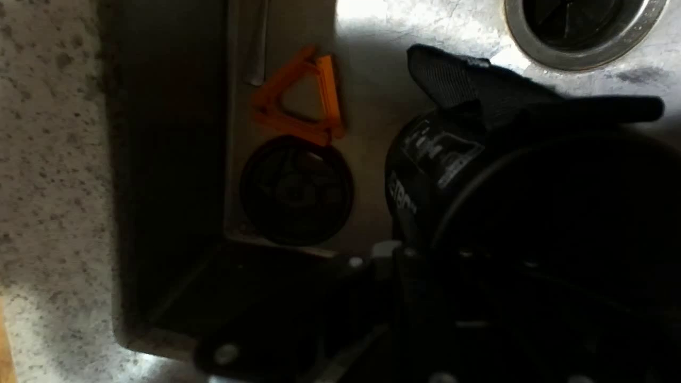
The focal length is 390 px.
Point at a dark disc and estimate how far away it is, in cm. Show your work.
Position in the image: (296, 193)
Edges: (240, 178), (352, 206)
Apparent size = √((352 - 240)² + (206 - 178)²) = 115 px
Physical size ≈ 10.8 cm
Distance = focal length · physical size / apparent size = 390 · 10.8 / 115 = 36.6 cm
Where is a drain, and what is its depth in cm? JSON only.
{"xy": [571, 53], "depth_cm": 30.8}
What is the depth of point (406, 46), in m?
0.32
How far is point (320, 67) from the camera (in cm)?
31.6
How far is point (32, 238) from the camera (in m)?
0.23
